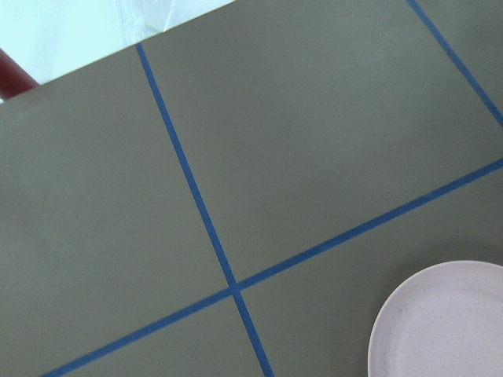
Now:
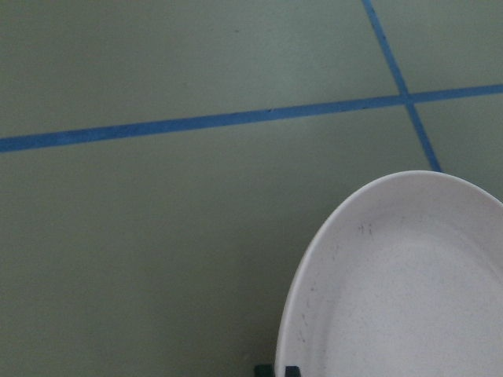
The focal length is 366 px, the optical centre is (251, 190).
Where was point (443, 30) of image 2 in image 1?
out of view
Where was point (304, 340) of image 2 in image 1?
out of view
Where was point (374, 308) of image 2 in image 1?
out of view
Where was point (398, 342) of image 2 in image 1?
out of view
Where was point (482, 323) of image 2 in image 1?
out of view
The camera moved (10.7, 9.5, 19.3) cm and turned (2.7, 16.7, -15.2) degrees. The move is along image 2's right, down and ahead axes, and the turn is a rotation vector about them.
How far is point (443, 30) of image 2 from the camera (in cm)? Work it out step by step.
Match in image 1: out of view, so can't triangulate
Estimated depth ≈ 37.6 cm
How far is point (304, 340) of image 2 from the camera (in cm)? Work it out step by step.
Match in image 1: out of view, so can't triangulate
Estimated depth ≈ 18.6 cm
